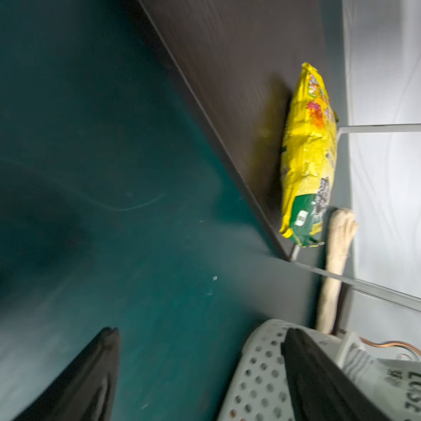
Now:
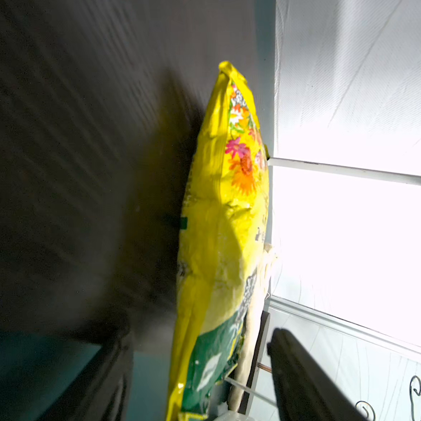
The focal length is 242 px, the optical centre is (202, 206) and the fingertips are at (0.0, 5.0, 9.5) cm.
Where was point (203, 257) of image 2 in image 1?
[298, 160]
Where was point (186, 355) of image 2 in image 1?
[290, 203]
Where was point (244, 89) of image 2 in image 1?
[316, 75]
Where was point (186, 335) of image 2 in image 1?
[289, 196]
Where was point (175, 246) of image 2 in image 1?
[279, 163]
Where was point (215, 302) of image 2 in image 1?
[303, 183]
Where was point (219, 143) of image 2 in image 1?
[303, 104]
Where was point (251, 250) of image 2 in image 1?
[323, 161]
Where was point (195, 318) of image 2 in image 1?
[294, 188]
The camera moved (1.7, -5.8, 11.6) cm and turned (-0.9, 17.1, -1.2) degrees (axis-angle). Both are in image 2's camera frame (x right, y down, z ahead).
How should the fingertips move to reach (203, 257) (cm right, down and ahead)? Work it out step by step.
Same point in image 1: (298, 160)
Lens distortion: small, but non-square pixels can throw off triangulation
Depth by eye ~ 9.6 cm
Right of the camera = (x - centre x) * depth / focal length = (203 - 202) * 9.6 / 242 = 0.0 cm
Down from the camera = (y - centre y) * depth / focal length = (257 - 206) * 9.6 / 242 = 2.0 cm
Offset = (right, down, depth) - fingertips = (0.0, 2.0, 9.6) - (0.0, 5.0, 9.5) = (0.0, -3.0, 0.1) cm
Between the fingers? no
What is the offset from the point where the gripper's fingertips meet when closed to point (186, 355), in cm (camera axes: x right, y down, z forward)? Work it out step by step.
Same point in image 1: (290, 203)
Lens distortion: small
Without the rotation = (290, 203) rotated by (0.9, -17.1, 1.2) degrees = (214, 200)
Disparity in y = 200 - 355 = -155 px
Pixels from centre = 200 - 206 = -6 px
Depth = (focal length * move down - pixels from centre * move ahead) / disparity = (242 * (-5.8) - (-6) * 11.6) / (-155) = (-1403.6 - (-69.6)) / (-155) = -1334 / (-155) = 8.6 cm
Right of the camera ~ -0.6 cm
Down from the camera ~ 4.9 cm
Offset = (right, down, depth) - fingertips = (-0.6, 4.9, 8.6) - (0.0, 5.0, 9.5) = (-0.6, -0.1, -0.9) cm
Between the fingers? yes
